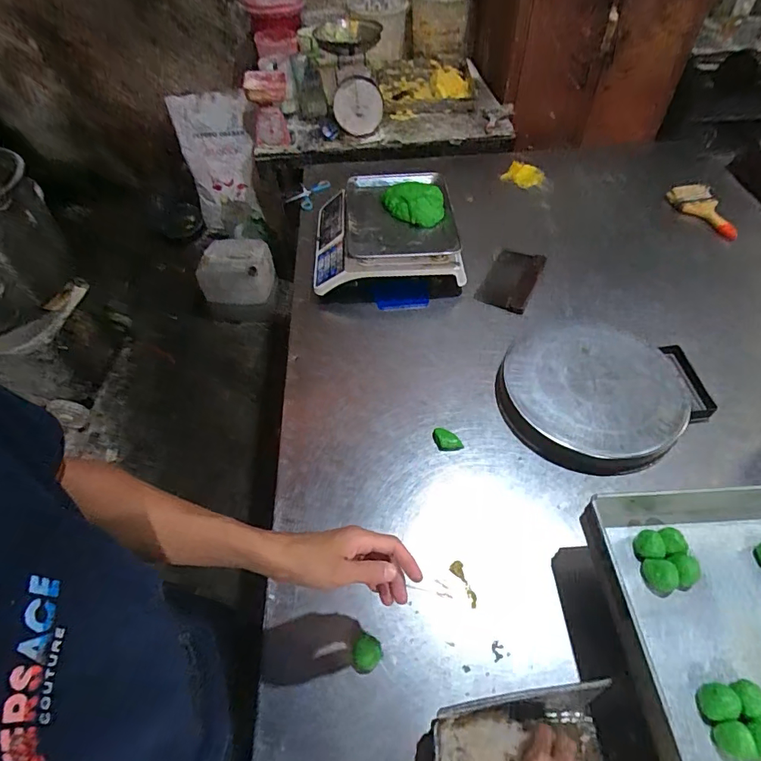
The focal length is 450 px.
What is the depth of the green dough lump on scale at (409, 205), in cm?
102.0
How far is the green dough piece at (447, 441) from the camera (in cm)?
77.2
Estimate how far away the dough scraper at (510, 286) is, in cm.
103.1
